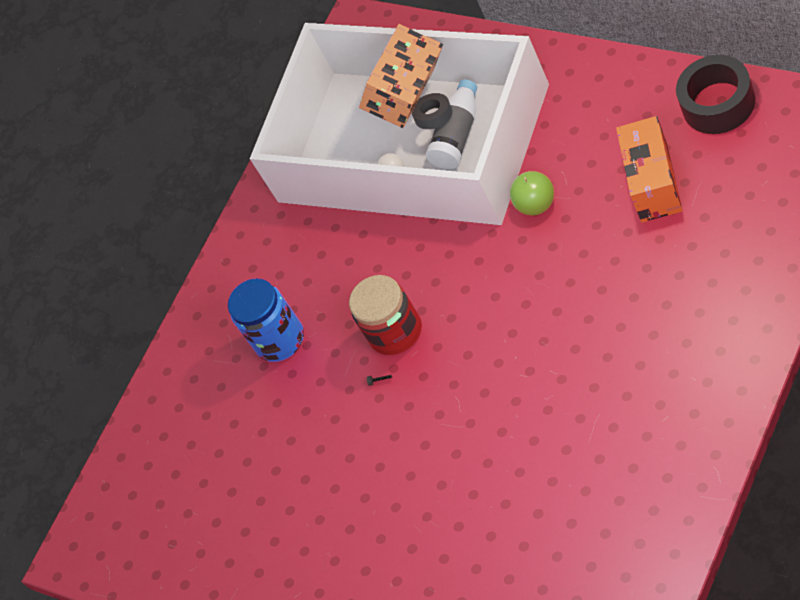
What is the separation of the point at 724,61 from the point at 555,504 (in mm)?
724

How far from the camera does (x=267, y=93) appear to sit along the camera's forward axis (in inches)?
167.94

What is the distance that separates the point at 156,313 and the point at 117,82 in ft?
2.063

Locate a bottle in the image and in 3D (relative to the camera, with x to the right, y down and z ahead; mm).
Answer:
[454,129], at (83, -259, 3116)

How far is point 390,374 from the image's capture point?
2.970 meters

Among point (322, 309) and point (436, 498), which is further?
point (322, 309)

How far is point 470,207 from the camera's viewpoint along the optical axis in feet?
9.974

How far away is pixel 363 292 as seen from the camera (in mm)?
2948

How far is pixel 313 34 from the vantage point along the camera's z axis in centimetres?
323.3

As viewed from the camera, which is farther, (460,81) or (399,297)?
(460,81)

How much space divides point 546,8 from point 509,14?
0.319 ft

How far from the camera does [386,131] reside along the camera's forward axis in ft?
10.559

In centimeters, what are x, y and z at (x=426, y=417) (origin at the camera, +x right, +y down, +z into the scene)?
(3.8, 16.7, 292.4)

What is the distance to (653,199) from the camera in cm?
293.5

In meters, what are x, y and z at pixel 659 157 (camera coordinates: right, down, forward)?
(0.372, -0.204, 2.940)

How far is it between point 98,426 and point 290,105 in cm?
102.1

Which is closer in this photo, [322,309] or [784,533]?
[322,309]

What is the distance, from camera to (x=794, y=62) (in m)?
3.583
